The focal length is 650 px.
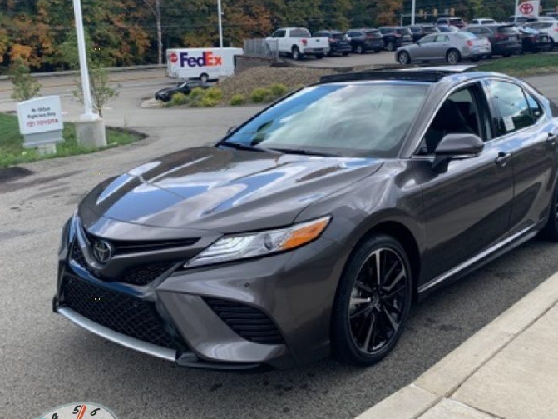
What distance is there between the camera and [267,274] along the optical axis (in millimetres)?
3176

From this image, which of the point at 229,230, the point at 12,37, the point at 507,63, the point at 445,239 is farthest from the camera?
the point at 12,37

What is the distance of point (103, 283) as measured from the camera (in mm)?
3436

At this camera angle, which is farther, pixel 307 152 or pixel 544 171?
pixel 544 171

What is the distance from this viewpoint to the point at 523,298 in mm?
4349

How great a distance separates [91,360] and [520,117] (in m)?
3.75

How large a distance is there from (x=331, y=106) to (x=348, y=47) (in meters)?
43.4

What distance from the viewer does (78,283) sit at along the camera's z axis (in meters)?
3.62

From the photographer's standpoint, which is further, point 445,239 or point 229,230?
point 445,239

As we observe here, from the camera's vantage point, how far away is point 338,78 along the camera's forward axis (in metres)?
5.32

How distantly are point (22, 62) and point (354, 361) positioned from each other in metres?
21.2

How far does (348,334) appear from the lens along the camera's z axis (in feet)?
11.5

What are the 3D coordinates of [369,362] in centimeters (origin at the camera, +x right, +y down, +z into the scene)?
(51, 87, 371)

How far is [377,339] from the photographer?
378cm

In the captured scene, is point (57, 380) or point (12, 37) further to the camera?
point (12, 37)

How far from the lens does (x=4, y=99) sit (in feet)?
138

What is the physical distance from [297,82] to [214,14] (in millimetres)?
41238

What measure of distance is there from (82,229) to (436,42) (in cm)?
2841

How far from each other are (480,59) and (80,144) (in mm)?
21728

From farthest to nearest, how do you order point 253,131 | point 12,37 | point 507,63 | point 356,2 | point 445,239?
point 356,2
point 12,37
point 507,63
point 253,131
point 445,239

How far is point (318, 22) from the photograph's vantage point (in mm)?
70743

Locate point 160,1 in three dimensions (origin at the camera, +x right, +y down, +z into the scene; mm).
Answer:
(-11862, -20802, 65322)

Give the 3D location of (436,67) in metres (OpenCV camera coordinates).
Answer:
(1.26, -1.14, 5.11)
